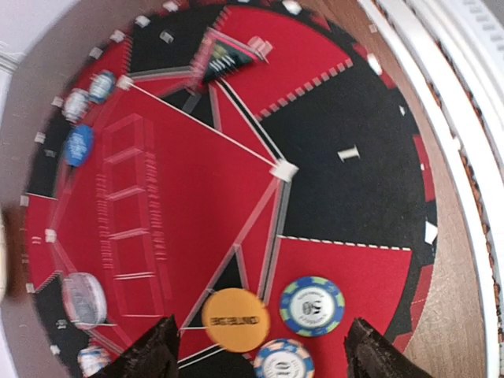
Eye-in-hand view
<question>How far forward until the jaws are level with the orange big-blind disc? Reply in plain English.</question>
<answer>The axial distance from the jaws to the orange big-blind disc is 6.0 cm.</answer>
<question>Relative to the gripper, how far over to the left or right is the orange big-blind disc? Reply in plain English.</question>
<answer>Compared with the fingertips, the orange big-blind disc sits off to the side by 1.9 cm left.</answer>
